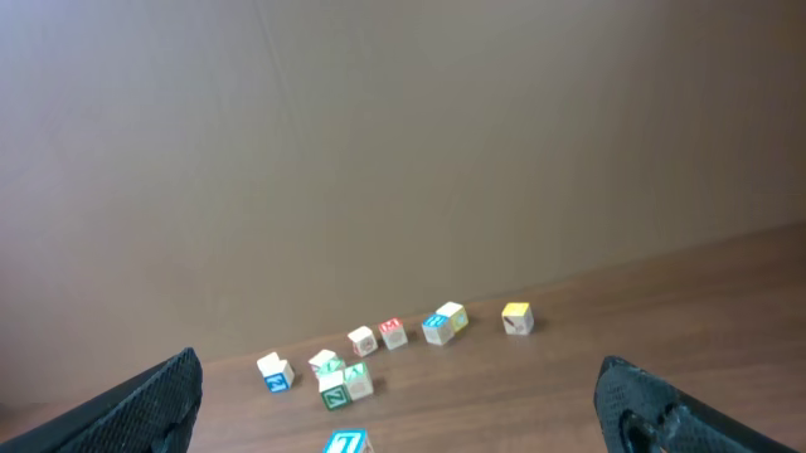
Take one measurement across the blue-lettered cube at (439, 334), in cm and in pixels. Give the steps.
Actual size ≈ 4.1 cm
Edge pixels: (432, 316), (443, 344)
Size in pixels = √((443 − 432)² + (344 − 316)²) = 30 px
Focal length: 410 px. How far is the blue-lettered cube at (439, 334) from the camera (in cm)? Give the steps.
Depth = focal length × actual size ÷ size in pixels = 410 × 4.1 ÷ 30 = 56.0 cm
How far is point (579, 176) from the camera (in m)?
0.591
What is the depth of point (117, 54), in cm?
60.4
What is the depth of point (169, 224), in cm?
68.1
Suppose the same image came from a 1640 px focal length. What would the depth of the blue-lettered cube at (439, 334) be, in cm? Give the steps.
Depth = focal length × actual size ÷ size in pixels = 1640 × 4.1 ÷ 30 = 224.1 cm
